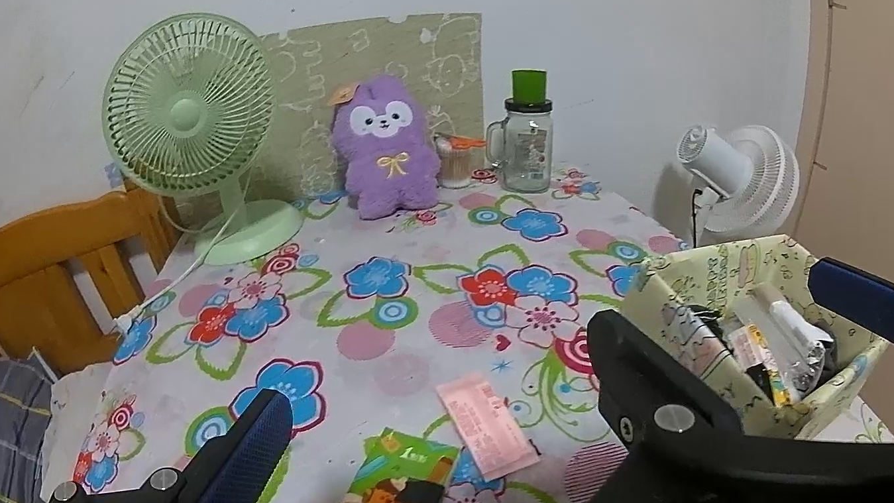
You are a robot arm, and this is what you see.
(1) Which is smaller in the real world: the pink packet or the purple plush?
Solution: the pink packet
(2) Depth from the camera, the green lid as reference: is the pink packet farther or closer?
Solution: closer
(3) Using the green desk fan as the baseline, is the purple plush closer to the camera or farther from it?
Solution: farther
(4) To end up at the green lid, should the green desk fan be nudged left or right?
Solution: right
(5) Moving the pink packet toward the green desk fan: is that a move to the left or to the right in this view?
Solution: left
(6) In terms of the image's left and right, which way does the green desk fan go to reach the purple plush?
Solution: right
